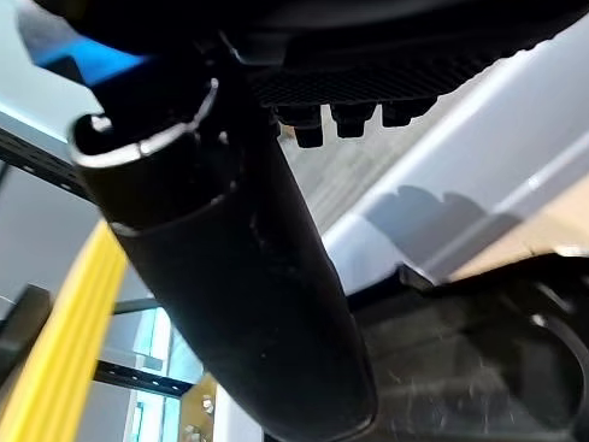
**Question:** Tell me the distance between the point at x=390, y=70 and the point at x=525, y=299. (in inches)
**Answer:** Straight line: 7.5 in.

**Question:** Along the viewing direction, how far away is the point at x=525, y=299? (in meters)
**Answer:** The camera is 0.195 m from the point at x=525, y=299.

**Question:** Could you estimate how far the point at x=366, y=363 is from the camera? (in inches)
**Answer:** It's about 2.8 in away.

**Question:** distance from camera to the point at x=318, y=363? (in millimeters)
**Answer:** It's 61 mm away.

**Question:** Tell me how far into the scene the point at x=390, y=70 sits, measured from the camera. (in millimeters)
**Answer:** It's roughly 59 mm from the lens.

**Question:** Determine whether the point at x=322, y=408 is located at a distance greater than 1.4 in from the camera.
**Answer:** Yep

